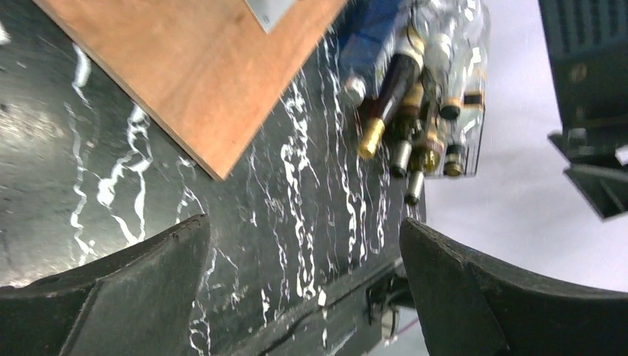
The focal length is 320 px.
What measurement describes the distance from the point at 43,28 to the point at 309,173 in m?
0.317

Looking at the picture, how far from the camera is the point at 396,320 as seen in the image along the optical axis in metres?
0.670

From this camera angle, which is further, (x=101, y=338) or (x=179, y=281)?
(x=179, y=281)

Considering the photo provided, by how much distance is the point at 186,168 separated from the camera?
30.7cm

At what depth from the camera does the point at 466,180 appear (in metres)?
0.814

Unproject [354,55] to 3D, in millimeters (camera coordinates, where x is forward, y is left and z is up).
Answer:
(464, -67, 183)

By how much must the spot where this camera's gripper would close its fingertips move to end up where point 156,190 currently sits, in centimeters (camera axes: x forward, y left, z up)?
(13.4, 13.3, 1.0)

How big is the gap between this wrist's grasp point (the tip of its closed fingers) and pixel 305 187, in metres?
0.300

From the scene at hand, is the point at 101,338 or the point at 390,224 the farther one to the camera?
the point at 390,224

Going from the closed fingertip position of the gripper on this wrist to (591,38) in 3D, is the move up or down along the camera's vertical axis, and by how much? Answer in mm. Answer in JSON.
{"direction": "up", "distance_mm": 78}

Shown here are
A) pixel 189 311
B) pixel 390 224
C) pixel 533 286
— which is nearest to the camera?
pixel 533 286

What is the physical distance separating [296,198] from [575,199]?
64.9 centimetres

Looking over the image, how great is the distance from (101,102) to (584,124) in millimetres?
315

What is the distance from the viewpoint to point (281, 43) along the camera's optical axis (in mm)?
396

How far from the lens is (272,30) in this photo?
382 mm

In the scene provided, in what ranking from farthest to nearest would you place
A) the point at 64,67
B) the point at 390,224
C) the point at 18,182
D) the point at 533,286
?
1. the point at 390,224
2. the point at 64,67
3. the point at 18,182
4. the point at 533,286

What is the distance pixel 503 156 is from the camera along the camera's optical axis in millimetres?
761

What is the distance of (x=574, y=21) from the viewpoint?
133 mm

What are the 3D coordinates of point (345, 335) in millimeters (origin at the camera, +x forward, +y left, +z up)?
(528, -62, -256)

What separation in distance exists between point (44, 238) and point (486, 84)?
865 mm

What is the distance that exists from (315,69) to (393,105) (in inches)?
6.50

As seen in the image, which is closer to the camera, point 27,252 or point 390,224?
point 27,252

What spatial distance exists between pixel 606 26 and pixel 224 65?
0.292 meters

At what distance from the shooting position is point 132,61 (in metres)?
0.256

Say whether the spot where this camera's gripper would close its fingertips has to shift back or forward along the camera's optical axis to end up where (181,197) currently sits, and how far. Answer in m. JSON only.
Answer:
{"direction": "forward", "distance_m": 0.152}

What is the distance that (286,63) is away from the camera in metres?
0.401

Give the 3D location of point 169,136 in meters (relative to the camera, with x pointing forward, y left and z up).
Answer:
(0.294, 0.127, 0.041)
